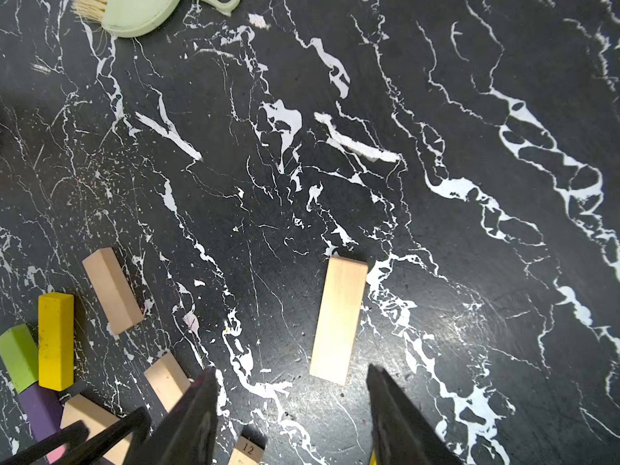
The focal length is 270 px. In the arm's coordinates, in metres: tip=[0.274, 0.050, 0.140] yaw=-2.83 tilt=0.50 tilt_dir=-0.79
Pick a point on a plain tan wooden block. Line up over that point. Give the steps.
Plain tan wooden block: pixel (345, 277)
Spot straight below the gripper: (333, 294)
Error right in the picture ≈ 0.008 m
Error up in the picture ≈ 0.013 m
Picture right, in the arm's axes = (cos(yaw), sin(yaw)) = (cos(-2.83), sin(-2.83)) = (-0.952, -0.307)
Picture up, in the arm's axes = (-sin(yaw), cos(yaw)) = (0.307, -0.952)
Move = error right × picture right + error up × picture up = 0.008 × (-0.952, -0.307) + 0.013 × (0.307, -0.952) = (-0.004, -0.015) m
Goal = tip + move = (0.274, 0.050) + (-0.004, -0.015) = (0.270, 0.035) m
Distance to move = √((-0.004)² + (-0.015)²) = 0.016 m
Lined up before the move (within 0.02 m)? 0.016 < 0.02, so yes
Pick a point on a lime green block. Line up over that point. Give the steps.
Lime green block: pixel (15, 345)
Spot straight below the gripper: (333, 294)
Error right in the picture ≈ -0.340 m
Error up in the picture ≈ -0.073 m
Picture right, in the arm's axes = (cos(yaw), sin(yaw)) = (cos(-2.83), sin(-2.83)) = (-0.952, -0.307)
Picture up, in the arm's axes = (-sin(yaw), cos(yaw)) = (0.307, -0.952)
Move = error right × picture right + error up × picture up = -0.340 × (-0.952, -0.307) + (-0.073) × (0.307, -0.952) = (0.301, 0.174) m
Goal = tip + move = (0.274, 0.050) + (0.301, 0.174) = (0.575, 0.224) m
Distance to move = √(0.301² + 0.174²) = 0.348 m
Lined up before the move (within 0.02 m)? 0.348 ≥ 0.02, so no
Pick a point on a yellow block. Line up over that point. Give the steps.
Yellow block: pixel (55, 304)
Spot straight below the gripper: (333, 294)
Error right in the picture ≈ -0.280 m
Error up in the picture ≈ -0.028 m
Picture right, in the arm's axes = (cos(yaw), sin(yaw)) = (cos(-2.83), sin(-2.83)) = (-0.952, -0.307)
Picture up, in the arm's axes = (-sin(yaw), cos(yaw)) = (0.307, -0.952)
Move = error right × picture right + error up × picture up = -0.280 × (-0.952, -0.307) + (-0.028) × (0.307, -0.952) = (0.258, 0.113) m
Goal = tip + move = (0.274, 0.050) + (0.258, 0.113) = (0.532, 0.163) m
Distance to move = √(0.258² + 0.113²) = 0.282 m
Lined up before the move (within 0.02 m)? 0.282 ≥ 0.02, so no
